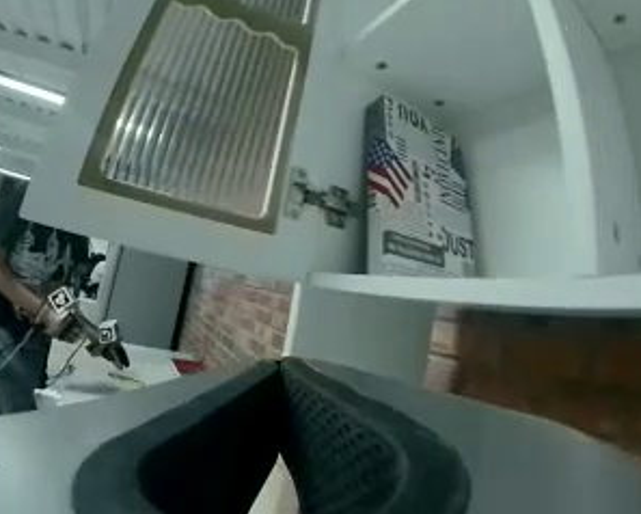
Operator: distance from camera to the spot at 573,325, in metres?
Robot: Roughly 0.382 metres.
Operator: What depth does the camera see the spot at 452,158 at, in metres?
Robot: The spot at 452,158 sits about 0.467 metres away.
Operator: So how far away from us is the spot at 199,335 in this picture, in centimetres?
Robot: It's roughly 182.6 centimetres from the lens.
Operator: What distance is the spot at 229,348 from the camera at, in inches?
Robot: Around 54.6 inches.
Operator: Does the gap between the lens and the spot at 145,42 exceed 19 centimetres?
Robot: Yes
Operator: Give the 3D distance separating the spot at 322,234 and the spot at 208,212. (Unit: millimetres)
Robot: 136 millimetres or so.
